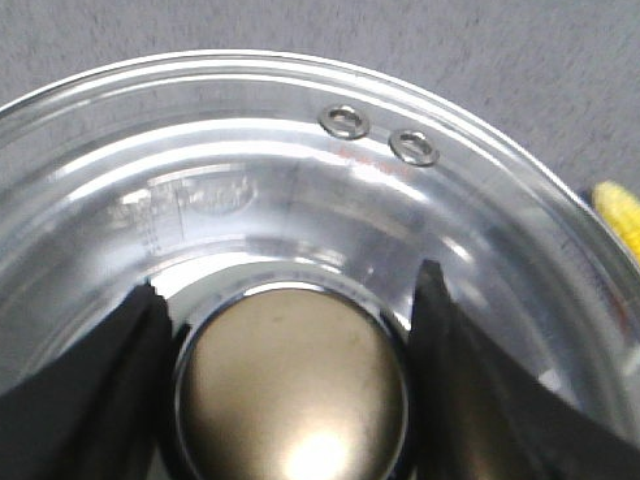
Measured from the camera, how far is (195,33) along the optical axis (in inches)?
16.86

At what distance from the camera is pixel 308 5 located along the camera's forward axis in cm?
45.2

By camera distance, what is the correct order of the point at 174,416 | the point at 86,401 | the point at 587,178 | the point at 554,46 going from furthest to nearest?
the point at 554,46 → the point at 587,178 → the point at 174,416 → the point at 86,401

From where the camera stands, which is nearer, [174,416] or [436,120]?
[174,416]

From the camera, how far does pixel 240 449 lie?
0.324 ft

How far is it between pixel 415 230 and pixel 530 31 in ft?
1.170

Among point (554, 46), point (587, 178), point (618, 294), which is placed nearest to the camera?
point (618, 294)

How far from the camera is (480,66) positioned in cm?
44.6

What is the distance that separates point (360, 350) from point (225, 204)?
0.073 m

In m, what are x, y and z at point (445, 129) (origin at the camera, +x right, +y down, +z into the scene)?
(0.034, -0.030, 0.170)

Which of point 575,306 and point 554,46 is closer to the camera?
point 575,306

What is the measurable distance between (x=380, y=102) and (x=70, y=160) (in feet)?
0.265

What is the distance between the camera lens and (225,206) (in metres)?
0.167

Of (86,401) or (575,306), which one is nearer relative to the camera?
(86,401)

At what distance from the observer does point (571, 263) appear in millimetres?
162

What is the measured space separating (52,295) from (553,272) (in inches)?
4.82

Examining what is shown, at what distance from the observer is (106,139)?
0.516 ft

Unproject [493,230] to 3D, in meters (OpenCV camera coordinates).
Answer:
(0.045, -0.002, 0.166)

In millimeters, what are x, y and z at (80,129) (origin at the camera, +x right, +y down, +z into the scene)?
(-59, -27, 155)

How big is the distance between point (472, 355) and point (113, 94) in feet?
0.364

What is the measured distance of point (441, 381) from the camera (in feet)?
0.334

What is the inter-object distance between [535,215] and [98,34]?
350mm

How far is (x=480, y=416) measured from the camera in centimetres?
8.9
